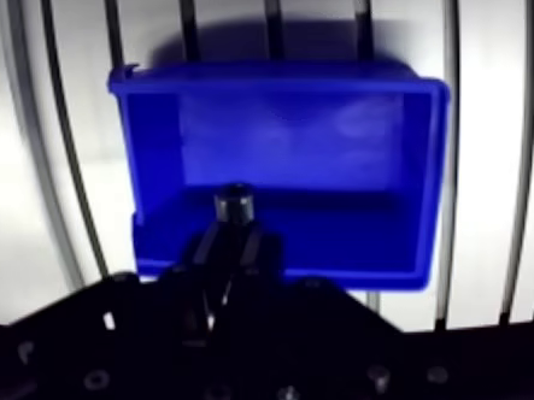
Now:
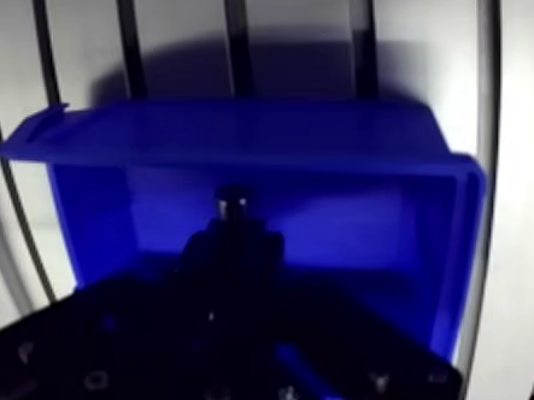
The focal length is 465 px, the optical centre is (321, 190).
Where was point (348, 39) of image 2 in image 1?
[353, 19]
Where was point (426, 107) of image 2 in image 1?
[407, 66]
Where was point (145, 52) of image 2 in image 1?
[200, 27]
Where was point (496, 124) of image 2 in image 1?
[457, 79]
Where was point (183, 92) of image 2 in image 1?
[230, 56]
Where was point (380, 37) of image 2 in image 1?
[374, 17]
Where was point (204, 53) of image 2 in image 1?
[247, 27]
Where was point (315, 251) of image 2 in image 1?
[326, 177]
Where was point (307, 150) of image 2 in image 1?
[339, 76]
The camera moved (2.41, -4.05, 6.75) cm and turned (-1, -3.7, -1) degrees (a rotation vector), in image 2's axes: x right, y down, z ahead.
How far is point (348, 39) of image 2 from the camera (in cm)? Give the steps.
Same point in image 1: (353, 19)
Lens distortion: too large to triangulate
Estimated depth: about 17.3 cm
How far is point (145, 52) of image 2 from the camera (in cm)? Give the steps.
Same point in image 1: (200, 27)
Lens distortion: too large to triangulate
Estimated depth: about 18.3 cm
